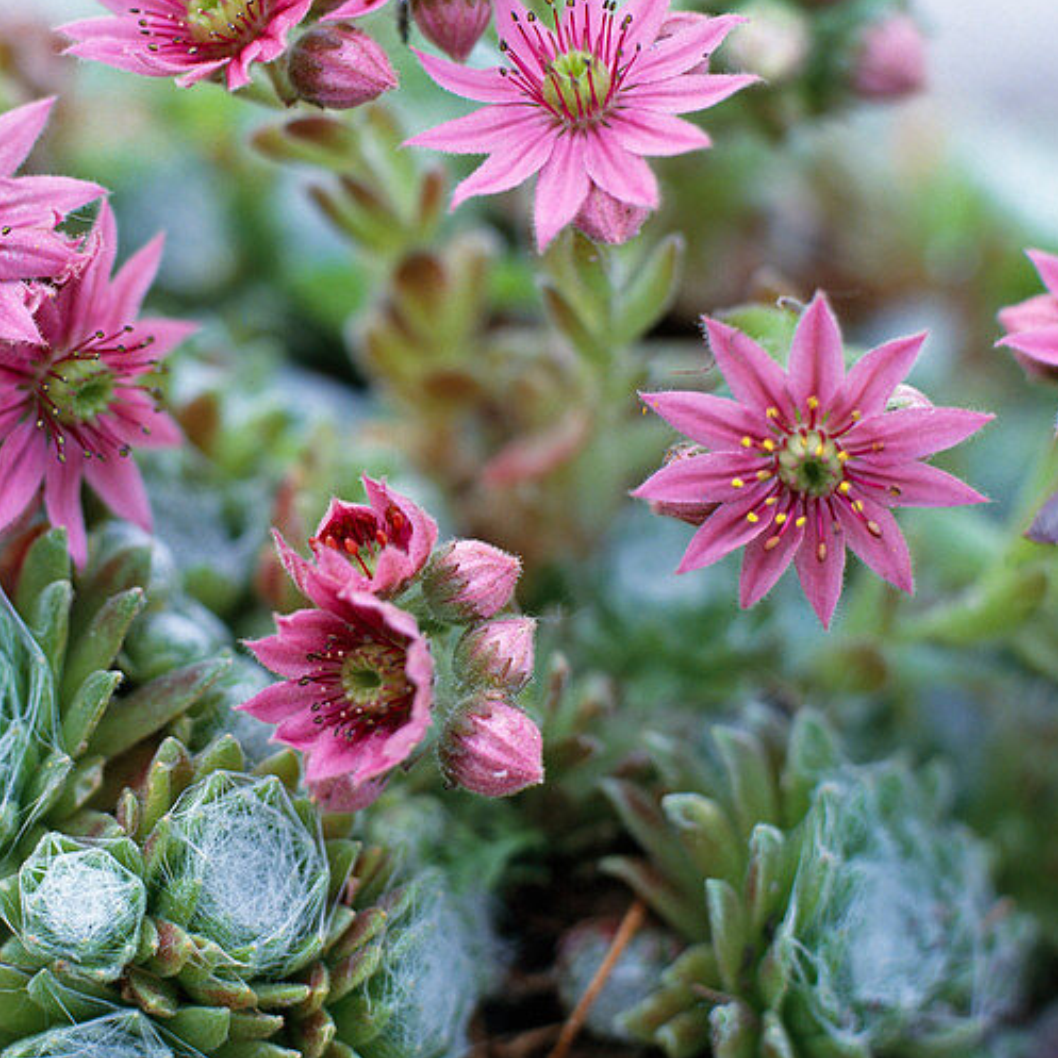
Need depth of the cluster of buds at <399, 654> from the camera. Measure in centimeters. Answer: Its depth is about 24.1 cm.
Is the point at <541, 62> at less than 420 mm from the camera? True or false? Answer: True.
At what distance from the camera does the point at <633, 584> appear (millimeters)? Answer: Roughly 294 mm.
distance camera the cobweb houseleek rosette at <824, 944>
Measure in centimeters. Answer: I'd say 26.3 cm.
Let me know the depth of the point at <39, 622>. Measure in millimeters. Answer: Its depth is about 258 mm.
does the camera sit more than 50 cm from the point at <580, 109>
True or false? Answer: False.
